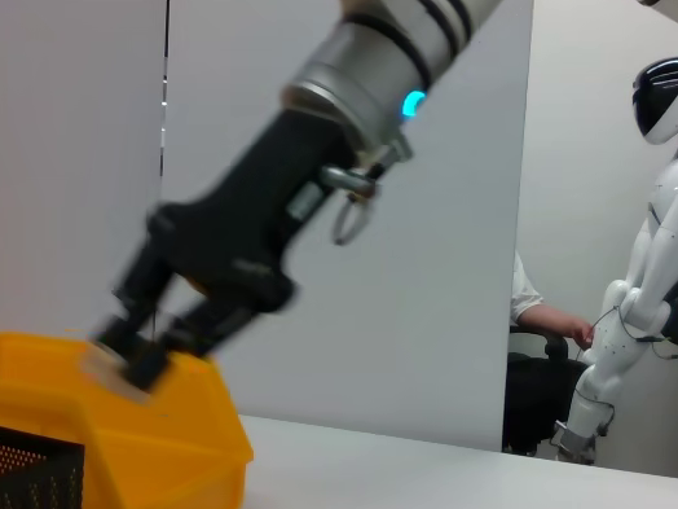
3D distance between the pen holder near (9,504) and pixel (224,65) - 629 millimeters
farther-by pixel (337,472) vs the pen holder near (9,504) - 378 millimeters
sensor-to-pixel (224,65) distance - 858 millimeters
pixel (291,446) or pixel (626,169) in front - pixel (291,446)
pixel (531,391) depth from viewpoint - 2134 millimeters
